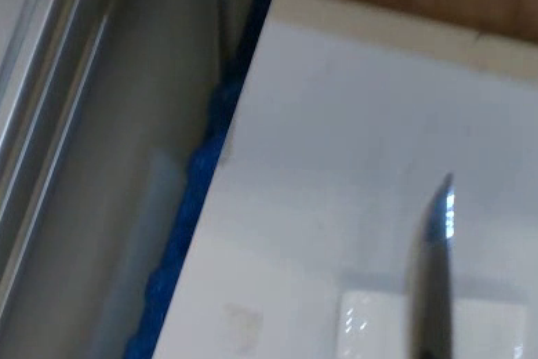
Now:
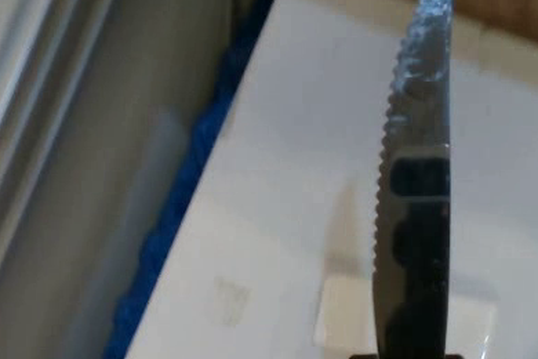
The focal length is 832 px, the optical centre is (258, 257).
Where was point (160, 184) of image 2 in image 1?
[161, 223]
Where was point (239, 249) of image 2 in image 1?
[247, 275]
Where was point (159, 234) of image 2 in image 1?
[163, 273]
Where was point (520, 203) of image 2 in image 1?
[536, 202]
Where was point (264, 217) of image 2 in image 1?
[270, 240]
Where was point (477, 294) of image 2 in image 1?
[505, 299]
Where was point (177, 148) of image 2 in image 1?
[175, 186]
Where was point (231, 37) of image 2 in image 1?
[221, 71]
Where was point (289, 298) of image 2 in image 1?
[303, 322]
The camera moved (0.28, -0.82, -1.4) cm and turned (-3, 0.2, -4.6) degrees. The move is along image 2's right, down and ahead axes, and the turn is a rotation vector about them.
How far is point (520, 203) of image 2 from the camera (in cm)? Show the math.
Same point in image 1: (536, 202)
Lens distortion: small
Without the rotation = (536, 202) rotated by (3, -0.2, 4.6) degrees = (539, 181)
Parallax in y = 181 - 203 = -22 px
Pixels from centre = 181 - 257 = -76 px
Depth = (focal length · move down - pixels from centre · move ahead) / parallax = (832 · (-0.82) - (-76) · (-1.4)) / (-22) = (-682.24 - 106.4) / (-22) = -788.64 / (-22) = 35.8 cm
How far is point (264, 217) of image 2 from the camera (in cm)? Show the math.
Same point in image 1: (270, 240)
Lens distortion: small
Without the rotation = (270, 240) rotated by (3, -0.2, 4.6) degrees = (270, 197)
Parallax in y = 197 - 217 = -20 px
Pixels from centre = 197 - 257 = -60 px
Depth = (focal length · move down - pixels from centre · move ahead) / parallax = (832 · (-0.82) - (-60) · (-1.4)) / (-20) = (-682.24 - 84) / (-20) = -766.24 / (-20) = 38.3 cm
